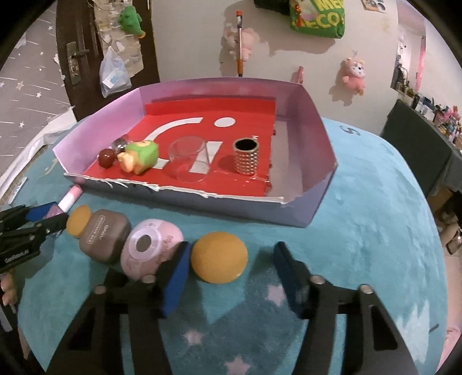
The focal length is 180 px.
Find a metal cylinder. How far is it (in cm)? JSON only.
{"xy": [244, 147], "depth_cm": 17.0}
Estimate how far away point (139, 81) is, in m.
0.91
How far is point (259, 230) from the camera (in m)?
0.14
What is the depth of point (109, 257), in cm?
11.1
